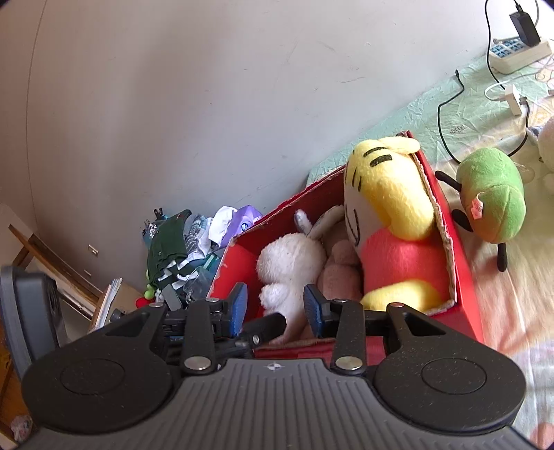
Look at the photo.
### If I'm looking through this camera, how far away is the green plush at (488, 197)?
5.7 in from the camera.

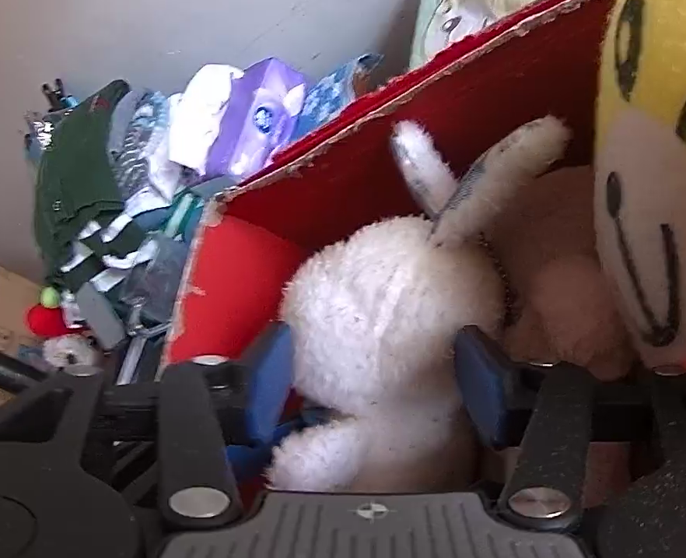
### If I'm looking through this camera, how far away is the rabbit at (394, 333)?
6.0 in from the camera.

